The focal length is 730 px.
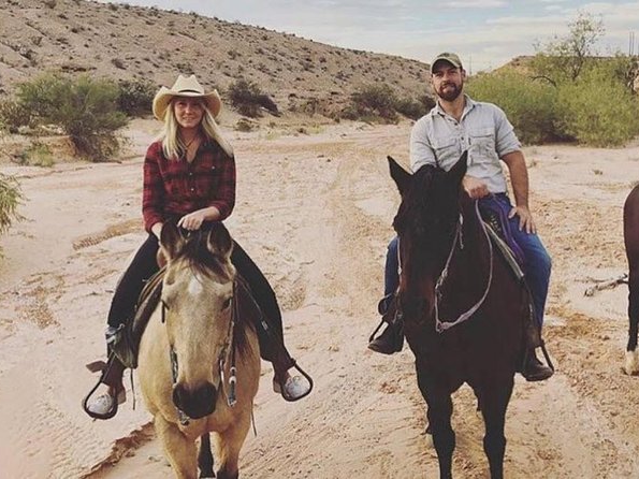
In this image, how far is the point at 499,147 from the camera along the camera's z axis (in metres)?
4.96

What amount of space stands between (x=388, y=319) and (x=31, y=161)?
1743 cm

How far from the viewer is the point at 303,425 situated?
19.3 ft

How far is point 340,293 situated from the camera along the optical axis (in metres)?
9.49

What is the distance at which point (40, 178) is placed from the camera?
17984 mm

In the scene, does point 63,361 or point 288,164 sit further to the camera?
point 288,164

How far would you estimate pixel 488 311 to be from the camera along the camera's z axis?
4165 mm

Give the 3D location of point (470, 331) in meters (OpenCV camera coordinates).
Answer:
(0.86, 0.52, 4.13)

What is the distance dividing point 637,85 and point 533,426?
2838 cm

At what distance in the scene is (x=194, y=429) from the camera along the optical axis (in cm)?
394

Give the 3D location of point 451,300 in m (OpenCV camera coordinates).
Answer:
(0.73, 0.34, 4.01)

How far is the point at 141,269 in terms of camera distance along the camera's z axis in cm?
455

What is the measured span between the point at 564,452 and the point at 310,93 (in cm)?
5097

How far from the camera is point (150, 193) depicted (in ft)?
14.8

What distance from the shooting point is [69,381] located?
6715mm

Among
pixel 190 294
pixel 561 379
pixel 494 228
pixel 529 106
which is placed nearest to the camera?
pixel 190 294

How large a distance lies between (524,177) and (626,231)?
2.83 metres

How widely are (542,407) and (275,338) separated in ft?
8.86

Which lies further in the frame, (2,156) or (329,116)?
(329,116)

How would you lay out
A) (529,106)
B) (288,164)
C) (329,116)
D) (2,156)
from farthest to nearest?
(329,116) → (529,106) → (288,164) → (2,156)

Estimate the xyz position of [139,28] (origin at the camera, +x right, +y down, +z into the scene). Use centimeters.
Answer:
(-1528, -1788, 6188)

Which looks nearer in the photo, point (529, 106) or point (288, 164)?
point (288, 164)

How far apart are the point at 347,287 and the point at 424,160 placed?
5.09 meters
